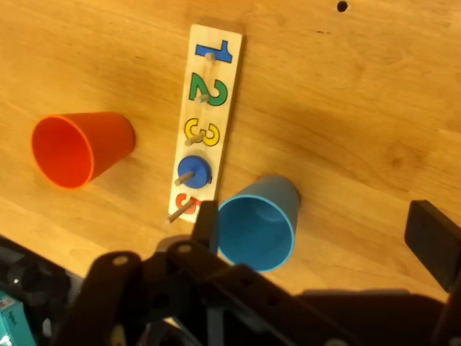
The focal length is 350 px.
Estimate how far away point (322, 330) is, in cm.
7.1
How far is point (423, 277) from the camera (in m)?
0.363
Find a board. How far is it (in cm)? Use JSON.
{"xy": [213, 53], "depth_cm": 34.8}
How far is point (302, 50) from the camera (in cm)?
33.1
